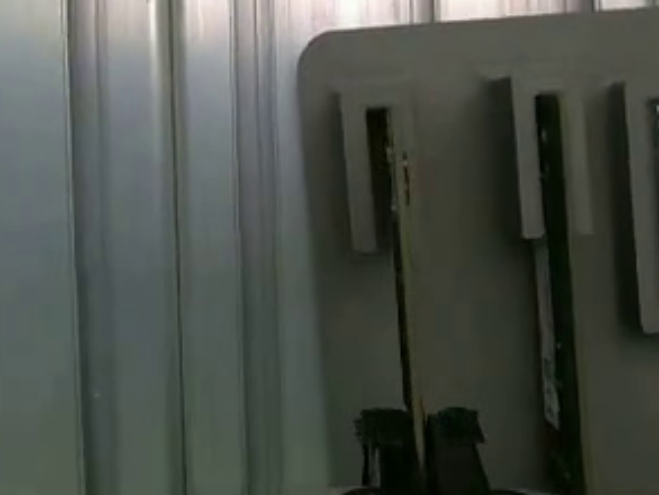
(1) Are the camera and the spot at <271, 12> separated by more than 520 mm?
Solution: Nope.
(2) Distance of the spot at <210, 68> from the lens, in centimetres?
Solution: 21.3 cm.
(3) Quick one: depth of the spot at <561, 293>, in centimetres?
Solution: 19.0 cm.
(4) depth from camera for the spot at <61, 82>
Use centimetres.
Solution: 21.3 cm.
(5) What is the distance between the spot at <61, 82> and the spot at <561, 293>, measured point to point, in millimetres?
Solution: 126 mm.
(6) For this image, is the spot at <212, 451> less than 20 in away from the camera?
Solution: Yep.
